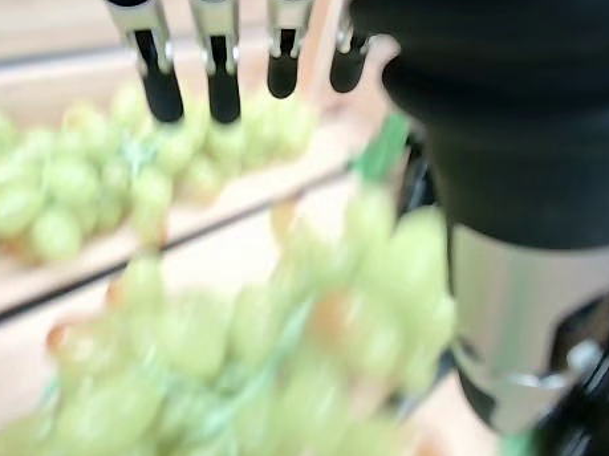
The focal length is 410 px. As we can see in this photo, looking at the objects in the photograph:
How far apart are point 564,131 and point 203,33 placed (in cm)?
10.7

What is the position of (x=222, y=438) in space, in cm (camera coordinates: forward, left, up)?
(15.6, 3.1, -7.9)

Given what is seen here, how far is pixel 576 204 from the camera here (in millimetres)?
65

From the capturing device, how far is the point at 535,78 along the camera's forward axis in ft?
0.175

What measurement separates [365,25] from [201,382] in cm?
14.4

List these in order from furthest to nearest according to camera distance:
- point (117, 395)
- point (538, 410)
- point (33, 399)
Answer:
point (33, 399)
point (117, 395)
point (538, 410)

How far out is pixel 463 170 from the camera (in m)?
0.069

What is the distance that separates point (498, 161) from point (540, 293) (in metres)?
0.031

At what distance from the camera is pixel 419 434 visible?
0.681 feet

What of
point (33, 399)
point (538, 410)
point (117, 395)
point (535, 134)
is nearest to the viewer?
point (535, 134)

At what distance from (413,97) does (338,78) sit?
102 mm

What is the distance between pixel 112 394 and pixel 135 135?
0.643 feet

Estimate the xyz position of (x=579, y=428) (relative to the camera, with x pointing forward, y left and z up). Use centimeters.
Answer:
(20.8, -12.8, -9.4)

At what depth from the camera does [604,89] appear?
53mm

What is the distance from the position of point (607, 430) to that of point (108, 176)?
0.301 meters

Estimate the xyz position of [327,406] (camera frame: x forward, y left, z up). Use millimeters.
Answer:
(159, -8, -67)

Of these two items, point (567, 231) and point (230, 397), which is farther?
point (230, 397)

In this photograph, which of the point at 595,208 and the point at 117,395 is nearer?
the point at 595,208

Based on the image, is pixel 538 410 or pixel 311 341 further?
pixel 311 341

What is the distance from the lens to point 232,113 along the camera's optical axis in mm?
159

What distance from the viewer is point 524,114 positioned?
0.057 metres

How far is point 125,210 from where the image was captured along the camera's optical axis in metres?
0.273

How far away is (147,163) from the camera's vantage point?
11.04 inches
